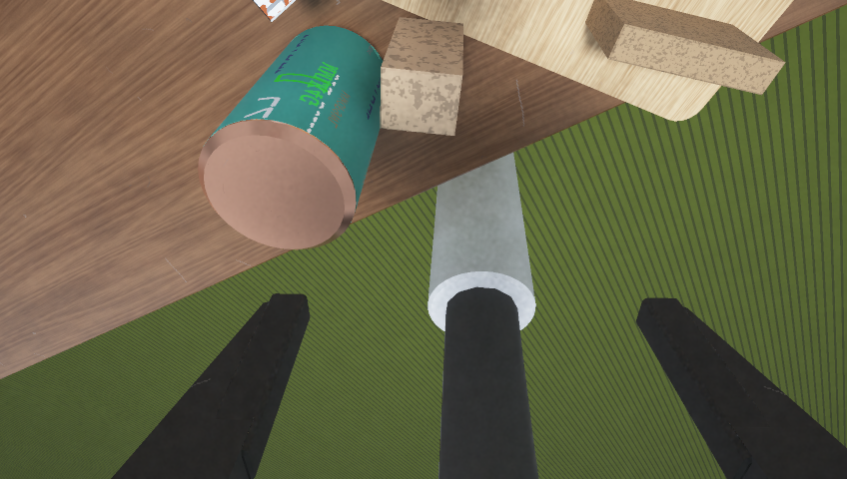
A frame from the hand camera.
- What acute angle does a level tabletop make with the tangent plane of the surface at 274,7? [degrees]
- ~1°.
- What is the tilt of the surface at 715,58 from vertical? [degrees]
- ~90°.
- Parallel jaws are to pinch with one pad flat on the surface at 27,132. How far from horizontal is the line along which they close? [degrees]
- ~90°.
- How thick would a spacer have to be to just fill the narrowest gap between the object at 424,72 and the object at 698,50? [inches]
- ~2.6in.
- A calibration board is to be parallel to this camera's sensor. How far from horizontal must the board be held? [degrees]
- ~42°.
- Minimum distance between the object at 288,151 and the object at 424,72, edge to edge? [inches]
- ~0.2in.
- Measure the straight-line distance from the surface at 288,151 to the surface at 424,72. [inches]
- ~2.7in.
